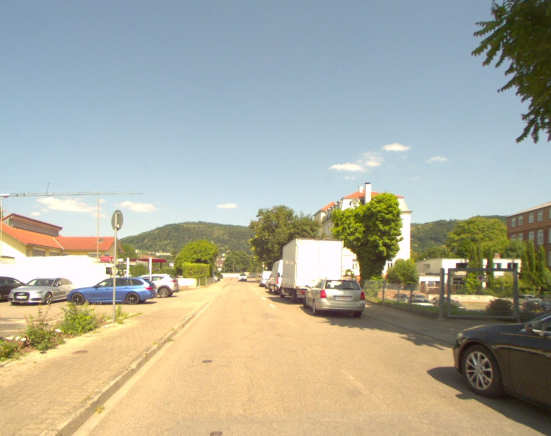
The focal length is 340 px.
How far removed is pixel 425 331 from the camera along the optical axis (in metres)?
11.8

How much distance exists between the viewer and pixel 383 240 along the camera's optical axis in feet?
60.4

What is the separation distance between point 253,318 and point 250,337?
4.19 meters

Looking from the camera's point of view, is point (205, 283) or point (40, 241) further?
point (40, 241)

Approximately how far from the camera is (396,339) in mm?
10100

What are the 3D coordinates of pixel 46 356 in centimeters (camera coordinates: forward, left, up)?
(587, 449, -266)

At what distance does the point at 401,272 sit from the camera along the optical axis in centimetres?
6108

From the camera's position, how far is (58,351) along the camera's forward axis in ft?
19.5

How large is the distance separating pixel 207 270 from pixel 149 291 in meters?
23.4

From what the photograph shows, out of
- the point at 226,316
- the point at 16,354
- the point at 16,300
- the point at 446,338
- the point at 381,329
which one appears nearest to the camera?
the point at 16,354

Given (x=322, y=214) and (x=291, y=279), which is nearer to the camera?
(x=291, y=279)

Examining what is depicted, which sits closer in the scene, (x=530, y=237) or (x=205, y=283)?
(x=205, y=283)

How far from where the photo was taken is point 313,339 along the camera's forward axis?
371 inches

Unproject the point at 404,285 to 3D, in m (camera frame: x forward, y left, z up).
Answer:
(60.05, -21.76, -11.74)

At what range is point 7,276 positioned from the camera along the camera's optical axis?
794 inches

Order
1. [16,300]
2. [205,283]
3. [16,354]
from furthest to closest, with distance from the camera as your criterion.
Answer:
1. [205,283]
2. [16,300]
3. [16,354]

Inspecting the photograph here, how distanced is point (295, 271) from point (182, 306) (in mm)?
5986

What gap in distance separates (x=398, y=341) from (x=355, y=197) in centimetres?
6206

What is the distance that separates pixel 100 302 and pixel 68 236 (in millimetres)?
40314

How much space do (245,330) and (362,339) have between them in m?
3.44

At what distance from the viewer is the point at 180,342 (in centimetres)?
801

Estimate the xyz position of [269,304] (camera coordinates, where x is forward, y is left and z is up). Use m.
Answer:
(21.34, 0.48, -5.53)

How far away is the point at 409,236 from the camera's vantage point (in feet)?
215
